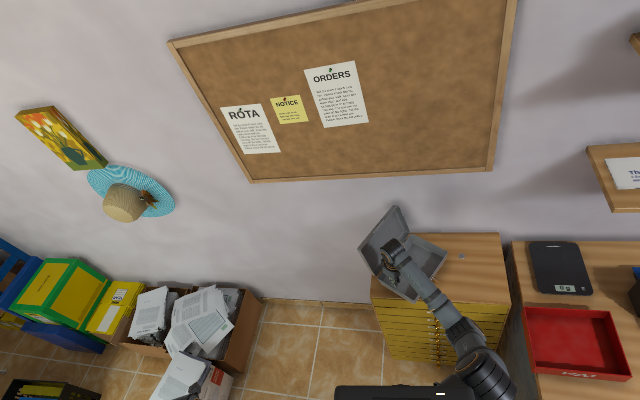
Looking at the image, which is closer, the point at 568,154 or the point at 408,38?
the point at 408,38

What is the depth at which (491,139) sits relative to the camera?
1.058 m

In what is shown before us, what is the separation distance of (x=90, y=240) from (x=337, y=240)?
160.5 centimetres

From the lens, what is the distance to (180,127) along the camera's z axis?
1282 mm

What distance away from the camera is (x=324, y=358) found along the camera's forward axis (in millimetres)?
2139

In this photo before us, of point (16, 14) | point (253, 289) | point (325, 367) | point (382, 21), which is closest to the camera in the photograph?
point (382, 21)

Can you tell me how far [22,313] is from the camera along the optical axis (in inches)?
89.83

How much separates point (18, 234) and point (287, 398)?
2052 millimetres

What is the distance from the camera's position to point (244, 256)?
6.566ft

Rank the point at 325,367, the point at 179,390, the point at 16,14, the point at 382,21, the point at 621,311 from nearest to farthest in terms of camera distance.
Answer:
the point at 382,21 → the point at 16,14 → the point at 621,311 → the point at 179,390 → the point at 325,367

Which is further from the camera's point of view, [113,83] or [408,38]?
[113,83]

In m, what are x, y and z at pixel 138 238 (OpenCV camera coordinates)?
(-1.065, 0.226, 2.058)

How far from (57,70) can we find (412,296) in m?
1.484

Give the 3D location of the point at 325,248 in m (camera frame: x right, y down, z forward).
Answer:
(0.028, 0.246, 1.775)

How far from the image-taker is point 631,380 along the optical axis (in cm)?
106.0

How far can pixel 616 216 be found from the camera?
4.102 feet

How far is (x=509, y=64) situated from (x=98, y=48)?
3.890ft

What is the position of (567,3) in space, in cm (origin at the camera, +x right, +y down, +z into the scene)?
(54.6, -43.3, 77.3)

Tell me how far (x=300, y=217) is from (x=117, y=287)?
70.71 inches

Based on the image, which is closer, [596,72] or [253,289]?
[596,72]

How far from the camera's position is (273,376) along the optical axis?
2.149 metres

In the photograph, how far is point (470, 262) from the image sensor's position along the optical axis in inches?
54.36

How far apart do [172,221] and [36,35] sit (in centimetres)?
97.9
